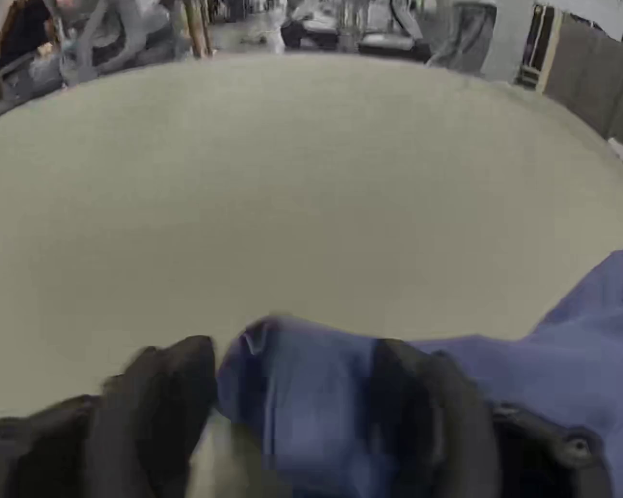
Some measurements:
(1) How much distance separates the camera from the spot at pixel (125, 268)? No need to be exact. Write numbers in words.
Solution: Fifteen centimetres.
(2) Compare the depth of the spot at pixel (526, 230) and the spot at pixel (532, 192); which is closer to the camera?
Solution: The spot at pixel (526, 230).
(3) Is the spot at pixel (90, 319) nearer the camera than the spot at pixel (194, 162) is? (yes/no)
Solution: Yes.
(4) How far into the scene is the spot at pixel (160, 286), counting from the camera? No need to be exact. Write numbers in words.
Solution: Fourteen centimetres.
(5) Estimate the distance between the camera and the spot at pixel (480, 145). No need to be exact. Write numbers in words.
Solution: Twenty-nine centimetres.
